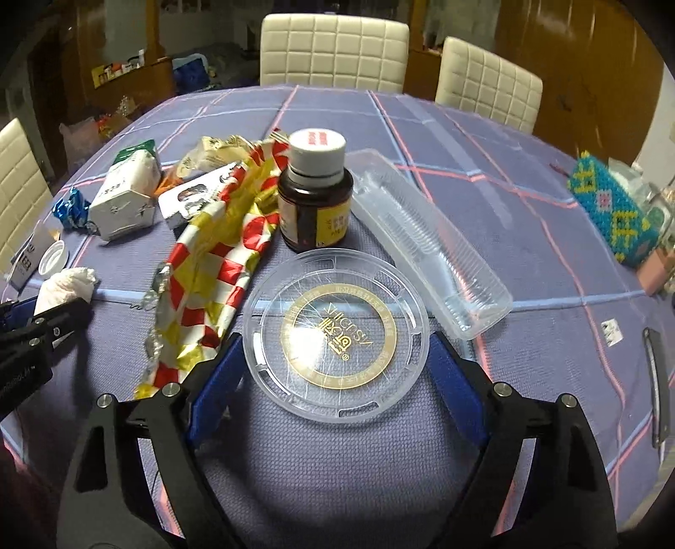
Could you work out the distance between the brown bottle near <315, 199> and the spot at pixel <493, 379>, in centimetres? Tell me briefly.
I'd say 14.1 cm.
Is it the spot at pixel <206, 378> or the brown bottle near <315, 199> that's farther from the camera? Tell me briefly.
The brown bottle near <315, 199> lies farther out.
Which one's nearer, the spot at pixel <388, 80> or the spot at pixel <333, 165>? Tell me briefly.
It's the spot at pixel <333, 165>.
